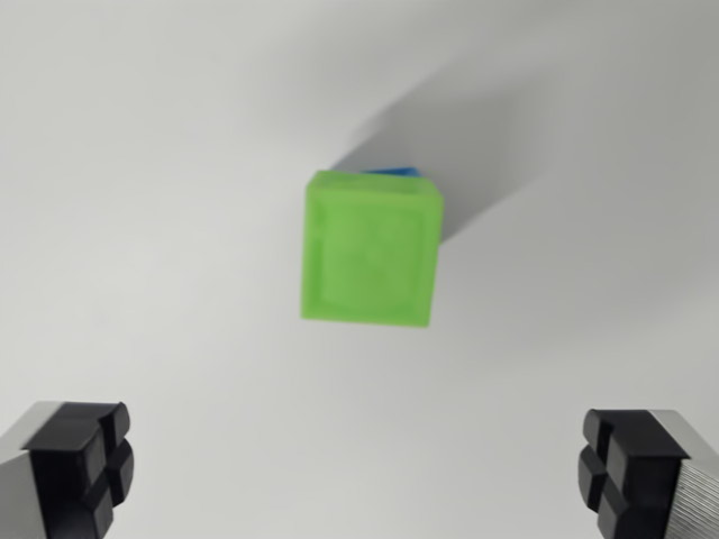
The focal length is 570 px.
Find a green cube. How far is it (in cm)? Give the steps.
Location: (373, 225)
Opposite edges: (305, 243), (437, 252)
Size in pixels = sqrt((437 - 305)^2 + (252 - 243)^2) = 132 px
True size ≈ 5.3 cm
Distance from the camera = focal length * true size / size in pixels = 570 * 5.3 / 132 = 22.9 cm
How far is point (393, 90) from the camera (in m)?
0.31
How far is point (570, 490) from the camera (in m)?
0.38
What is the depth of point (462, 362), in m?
0.35
